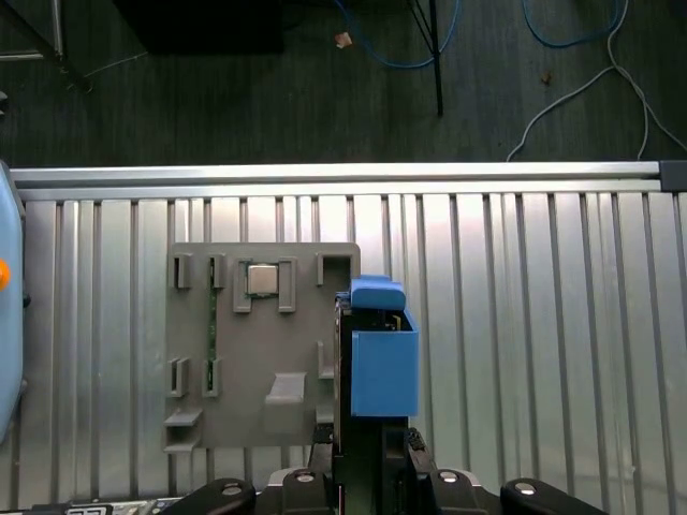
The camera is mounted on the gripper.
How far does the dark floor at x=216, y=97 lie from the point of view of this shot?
Estimated at 129 cm.
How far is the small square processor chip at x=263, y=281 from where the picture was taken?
45 cm, roughly.
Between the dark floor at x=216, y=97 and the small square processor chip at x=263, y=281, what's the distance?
It comes to 104 cm.
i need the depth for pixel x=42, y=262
Roughly 45 cm from the viewpoint.
